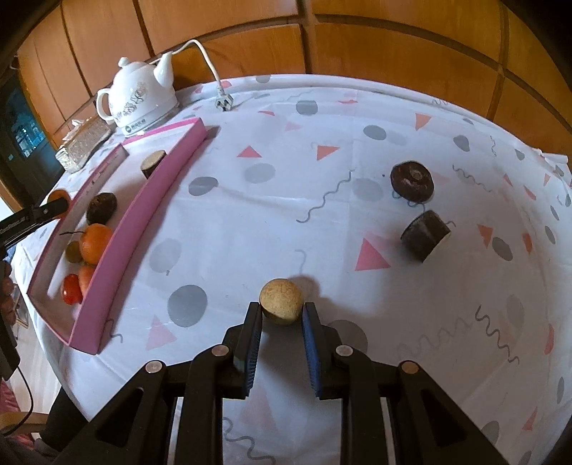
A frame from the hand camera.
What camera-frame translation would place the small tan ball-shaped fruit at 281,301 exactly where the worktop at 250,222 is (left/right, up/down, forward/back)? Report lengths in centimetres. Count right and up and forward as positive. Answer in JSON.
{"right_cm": -2.4, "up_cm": 4.9, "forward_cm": 5.9}
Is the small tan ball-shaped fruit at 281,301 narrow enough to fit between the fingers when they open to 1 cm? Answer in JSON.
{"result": false}
